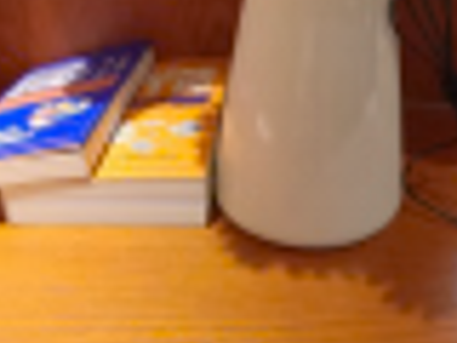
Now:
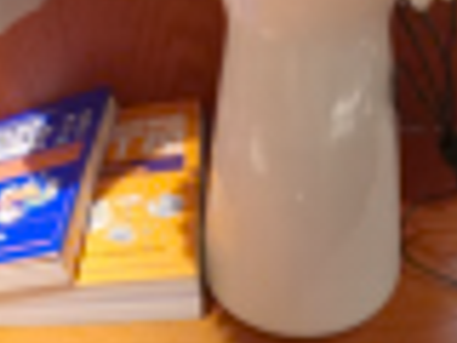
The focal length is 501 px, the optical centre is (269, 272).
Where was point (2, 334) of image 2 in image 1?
[16, 231]
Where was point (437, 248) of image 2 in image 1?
[442, 194]
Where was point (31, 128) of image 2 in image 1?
[73, 67]
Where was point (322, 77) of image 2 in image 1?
out of view
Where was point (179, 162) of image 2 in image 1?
[204, 99]
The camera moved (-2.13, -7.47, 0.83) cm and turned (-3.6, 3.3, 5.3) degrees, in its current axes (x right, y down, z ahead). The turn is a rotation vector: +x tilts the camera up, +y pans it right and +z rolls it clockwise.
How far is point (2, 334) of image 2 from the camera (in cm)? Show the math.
Match in image 1: (16, 231)
Lens distortion: too large to triangulate
Depth ≈ 30.7 cm
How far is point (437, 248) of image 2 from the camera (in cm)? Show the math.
Match in image 1: (442, 194)
Lens distortion: too large to triangulate
Depth ≈ 35.6 cm
